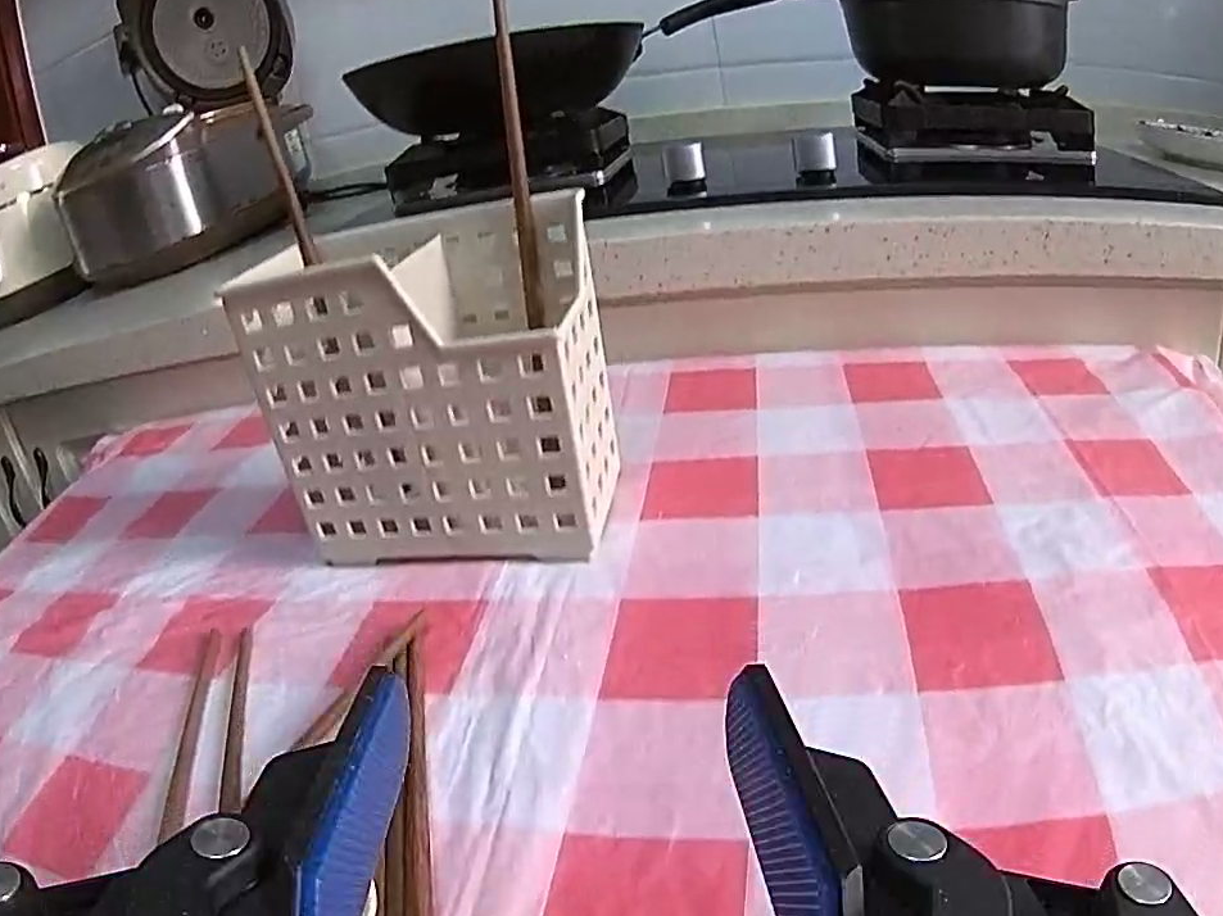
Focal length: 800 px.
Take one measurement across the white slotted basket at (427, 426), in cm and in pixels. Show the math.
Actual span ≈ 16.2 cm
Opposite edges: (397, 222), (447, 557)
Apparent span = √((447 - 397)² + (557 - 222)²) = 339 px
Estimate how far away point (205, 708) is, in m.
0.302
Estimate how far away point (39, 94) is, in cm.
107.4
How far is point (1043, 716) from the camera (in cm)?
22.1
